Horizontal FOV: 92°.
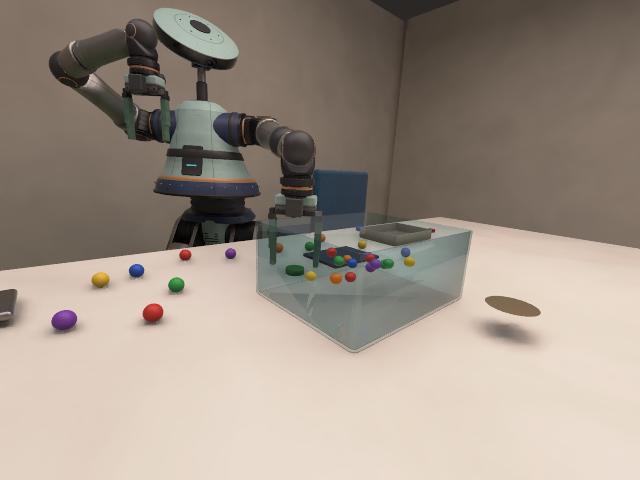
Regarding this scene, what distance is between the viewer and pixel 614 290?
66.4 centimetres

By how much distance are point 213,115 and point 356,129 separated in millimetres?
2038

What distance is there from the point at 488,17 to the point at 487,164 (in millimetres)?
1144

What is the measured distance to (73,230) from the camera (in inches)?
64.91

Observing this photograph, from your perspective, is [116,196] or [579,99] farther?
[579,99]

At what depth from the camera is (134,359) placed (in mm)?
349

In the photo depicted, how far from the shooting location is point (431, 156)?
9.616ft

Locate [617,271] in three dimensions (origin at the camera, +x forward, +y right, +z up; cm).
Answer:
(81.1, 78.2, -8.3)

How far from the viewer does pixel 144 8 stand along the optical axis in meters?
1.655

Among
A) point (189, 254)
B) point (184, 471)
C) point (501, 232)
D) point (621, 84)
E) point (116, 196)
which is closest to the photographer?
point (184, 471)

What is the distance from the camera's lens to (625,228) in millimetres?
1996

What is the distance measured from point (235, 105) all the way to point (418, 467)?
2238mm

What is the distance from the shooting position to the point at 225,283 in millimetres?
584

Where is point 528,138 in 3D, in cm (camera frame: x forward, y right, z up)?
(233.7, 157.9, 76.9)

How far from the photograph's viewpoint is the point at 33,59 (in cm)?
142.4

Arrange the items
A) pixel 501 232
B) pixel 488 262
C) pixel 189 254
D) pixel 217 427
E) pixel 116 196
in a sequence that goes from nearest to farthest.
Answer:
pixel 217 427 → pixel 189 254 → pixel 488 262 → pixel 501 232 → pixel 116 196

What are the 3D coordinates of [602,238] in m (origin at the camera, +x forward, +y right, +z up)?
(2.085, 1.909, 0.010)

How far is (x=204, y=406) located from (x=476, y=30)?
10.586 ft

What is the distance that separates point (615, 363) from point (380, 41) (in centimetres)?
317.2

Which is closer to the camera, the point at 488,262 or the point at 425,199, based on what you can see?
the point at 488,262

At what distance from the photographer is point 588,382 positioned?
352 millimetres

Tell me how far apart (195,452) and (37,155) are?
6.169ft
